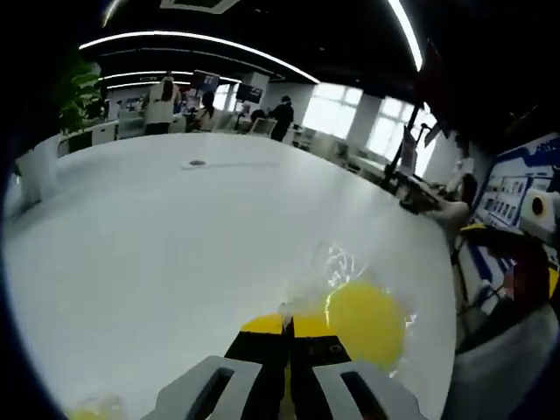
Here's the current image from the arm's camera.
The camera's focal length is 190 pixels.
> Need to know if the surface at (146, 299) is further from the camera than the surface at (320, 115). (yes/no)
No
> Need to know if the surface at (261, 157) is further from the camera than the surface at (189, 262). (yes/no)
Yes
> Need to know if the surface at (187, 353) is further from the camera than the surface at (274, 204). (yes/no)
No
